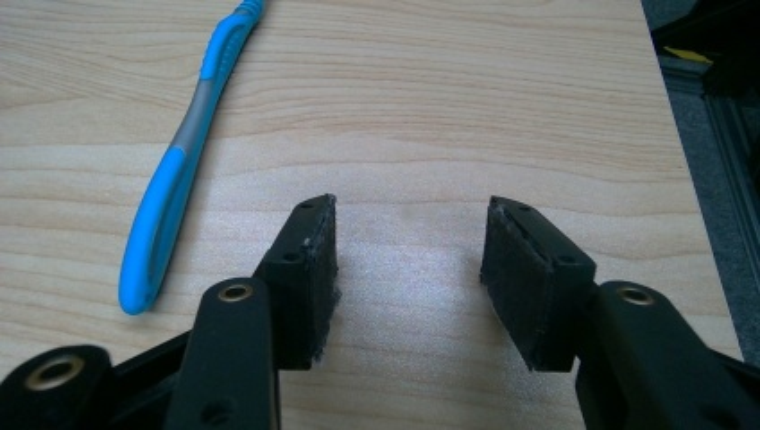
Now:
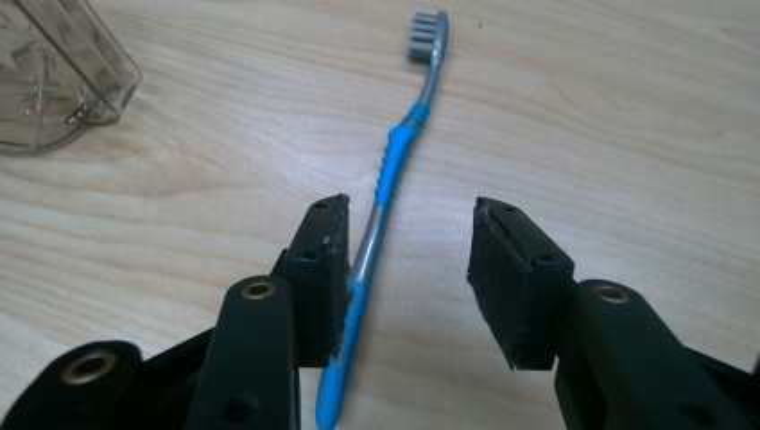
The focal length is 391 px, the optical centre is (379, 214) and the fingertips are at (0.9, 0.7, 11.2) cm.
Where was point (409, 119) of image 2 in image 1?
[237, 10]
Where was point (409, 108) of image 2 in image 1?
[238, 3]
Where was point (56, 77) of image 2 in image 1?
out of view
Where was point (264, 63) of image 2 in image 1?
out of view
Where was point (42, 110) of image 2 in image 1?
out of view
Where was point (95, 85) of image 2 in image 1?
out of view
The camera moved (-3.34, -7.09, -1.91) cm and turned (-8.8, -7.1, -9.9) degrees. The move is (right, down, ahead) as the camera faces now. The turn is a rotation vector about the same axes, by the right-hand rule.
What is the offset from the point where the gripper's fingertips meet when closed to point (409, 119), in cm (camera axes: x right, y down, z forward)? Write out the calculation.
In image 1: (237, 10)
Lens distortion: small
Corrected for the turn = (237, 10) rotated by (8.8, 7.1, 9.9) degrees = (323, -85)
Parallax in y = -85 - 119 = -204 px
Pixels from centre = -85 - 214 = -299 px
Depth = (focal length * move down - pixels from centre * move ahead) / parallax = (391 * (-7.09) - (-299) * (-1.91)) / (-204) = (-2772.19 - 571.09) / (-204) = -3343.28 / (-204) = 16.4 cm
Right of the camera = (x - centre x) * depth / focal length = (409 - 379) * 16.4 / 391 = 1.3 cm
Down from the camera = (y - centre y) * depth / focal length = (119 - 214) * 16.4 / 391 = -4.0 cm
Offset = (right, down, depth) - fingertips = (1.3, -4.0, 16.4) - (0.9, 0.7, 11.2) = (0.4, -4.7, 5.2) cm
Would closing now pinch that exact spot? no
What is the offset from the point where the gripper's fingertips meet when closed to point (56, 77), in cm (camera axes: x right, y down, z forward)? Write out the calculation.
In image 1: out of view, so can't triangulate
Depth by eye: about 14.9 cm
Right of the camera = (x - centre x) * depth / focal length = (56 - 379) * 14.9 / 391 = -12.3 cm
Down from the camera = (y - centre y) * depth / focal length = (77 - 214) * 14.9 / 391 = -5.2 cm
Offset = (right, down, depth) - fingertips = (-12.3, -5.2, 14.9) - (0.9, 0.7, 11.2) = (-13.2, -5.9, 3.7) cm
Would closing now pinch that exact spot? no
